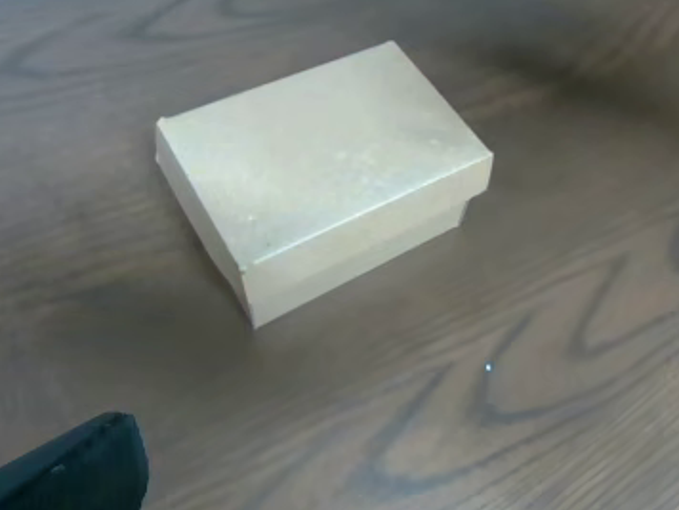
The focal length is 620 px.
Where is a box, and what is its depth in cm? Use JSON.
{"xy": [329, 167], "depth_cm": 42.4}
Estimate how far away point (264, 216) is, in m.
0.396
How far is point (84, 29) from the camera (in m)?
0.588
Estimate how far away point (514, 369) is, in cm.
48.3
